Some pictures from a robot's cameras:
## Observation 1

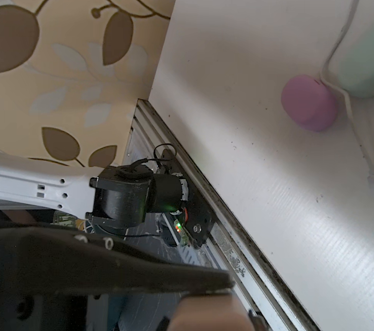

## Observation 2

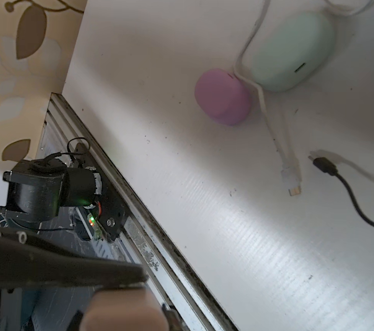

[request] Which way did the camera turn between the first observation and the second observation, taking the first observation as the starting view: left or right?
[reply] Right
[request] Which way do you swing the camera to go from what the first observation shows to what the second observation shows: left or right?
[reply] Right
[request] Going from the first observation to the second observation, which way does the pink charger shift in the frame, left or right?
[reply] Left
